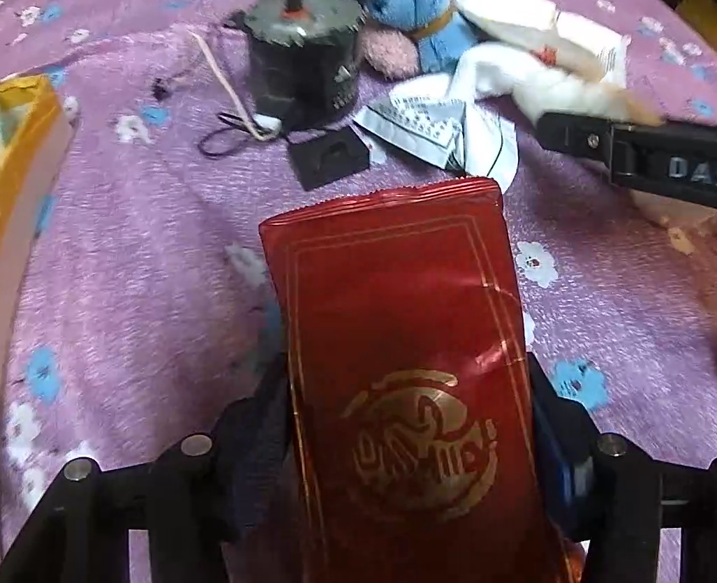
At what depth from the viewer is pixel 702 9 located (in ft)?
3.909

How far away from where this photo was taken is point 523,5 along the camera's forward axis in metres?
0.173

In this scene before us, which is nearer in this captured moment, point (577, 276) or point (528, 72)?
point (577, 276)

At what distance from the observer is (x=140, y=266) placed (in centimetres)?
16.1

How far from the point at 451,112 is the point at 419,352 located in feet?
0.367

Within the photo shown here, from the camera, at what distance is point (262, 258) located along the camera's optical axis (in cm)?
16.5

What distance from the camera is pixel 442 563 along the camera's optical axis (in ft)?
0.297

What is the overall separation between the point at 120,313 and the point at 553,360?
167 mm

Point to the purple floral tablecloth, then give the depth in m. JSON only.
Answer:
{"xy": [146, 225], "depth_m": 0.170}

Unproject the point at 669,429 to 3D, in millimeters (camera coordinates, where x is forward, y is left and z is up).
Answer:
(132, -120, -58)

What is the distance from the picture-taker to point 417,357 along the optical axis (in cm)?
11.0

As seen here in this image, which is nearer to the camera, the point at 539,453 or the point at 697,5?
the point at 539,453

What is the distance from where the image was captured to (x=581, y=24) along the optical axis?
0.252 metres

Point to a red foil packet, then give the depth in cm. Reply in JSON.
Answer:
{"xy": [419, 386], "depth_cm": 10.6}

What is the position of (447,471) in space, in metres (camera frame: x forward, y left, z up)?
(0.097, -0.021, -0.044)

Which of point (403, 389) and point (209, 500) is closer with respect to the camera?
point (209, 500)

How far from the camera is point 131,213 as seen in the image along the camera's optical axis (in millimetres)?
173

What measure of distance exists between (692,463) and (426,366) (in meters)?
0.126

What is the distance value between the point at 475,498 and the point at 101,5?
17.73 inches

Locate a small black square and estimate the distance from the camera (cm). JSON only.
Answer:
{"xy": [331, 156], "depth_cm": 18.4}
